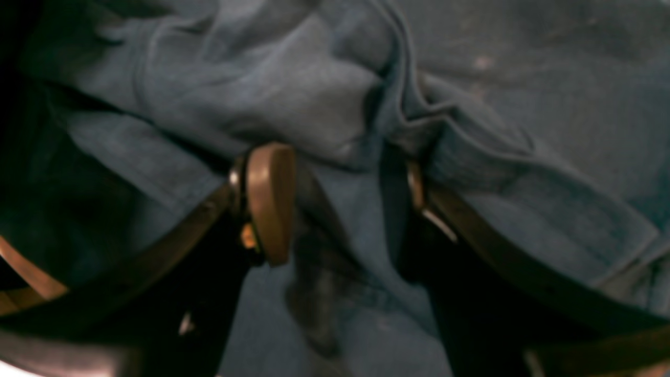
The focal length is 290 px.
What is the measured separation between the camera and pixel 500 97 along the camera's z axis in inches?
4.03

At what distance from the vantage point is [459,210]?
0.078 metres

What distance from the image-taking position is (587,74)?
9.9 centimetres

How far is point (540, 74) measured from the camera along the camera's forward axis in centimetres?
10.1

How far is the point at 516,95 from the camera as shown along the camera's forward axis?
0.335ft

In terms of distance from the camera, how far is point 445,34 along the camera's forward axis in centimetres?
10.0

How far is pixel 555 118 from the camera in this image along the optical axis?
0.101 meters

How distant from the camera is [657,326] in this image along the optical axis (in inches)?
1.69

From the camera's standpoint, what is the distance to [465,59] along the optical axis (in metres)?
0.101

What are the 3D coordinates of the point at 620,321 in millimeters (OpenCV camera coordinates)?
(45, 21, 45)
